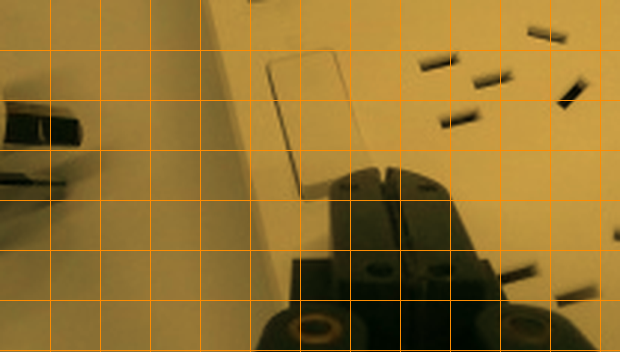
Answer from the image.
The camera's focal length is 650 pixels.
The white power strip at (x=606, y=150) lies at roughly 0.122 m from the camera.
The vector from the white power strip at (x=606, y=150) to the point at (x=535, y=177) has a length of 0.015 m.
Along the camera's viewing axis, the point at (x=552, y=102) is 0.126 m out.
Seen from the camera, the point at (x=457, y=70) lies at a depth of 0.128 m.
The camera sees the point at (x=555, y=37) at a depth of 0.132 m.
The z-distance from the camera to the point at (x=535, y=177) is 0.120 m.
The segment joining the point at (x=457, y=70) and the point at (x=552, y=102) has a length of 0.020 m.
